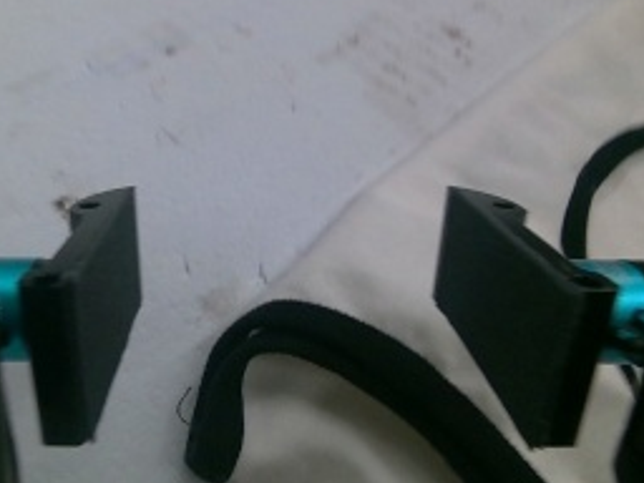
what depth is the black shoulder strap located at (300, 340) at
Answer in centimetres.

About 10.0cm.

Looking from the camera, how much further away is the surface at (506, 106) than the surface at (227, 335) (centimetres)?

About 10.2cm.

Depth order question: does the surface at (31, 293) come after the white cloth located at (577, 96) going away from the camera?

No.

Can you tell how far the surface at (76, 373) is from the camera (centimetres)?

About 7.1cm.

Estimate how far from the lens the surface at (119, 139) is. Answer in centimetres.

About 16.1cm.

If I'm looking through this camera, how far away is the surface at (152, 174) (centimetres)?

About 15.8cm.

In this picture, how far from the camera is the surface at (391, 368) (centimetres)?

About 9.8cm.

